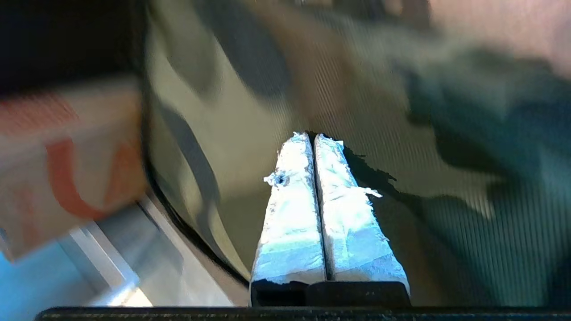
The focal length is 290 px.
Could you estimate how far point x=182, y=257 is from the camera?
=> The depth is 61.9 centimetres.
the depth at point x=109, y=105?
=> Close to 32.7 centimetres.
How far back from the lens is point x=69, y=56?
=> Depth: 27.7 centimetres.
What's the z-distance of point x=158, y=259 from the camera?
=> Point x=158, y=259 sits about 70.4 centimetres away.
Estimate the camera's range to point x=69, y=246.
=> I'd estimate 69.0 centimetres.
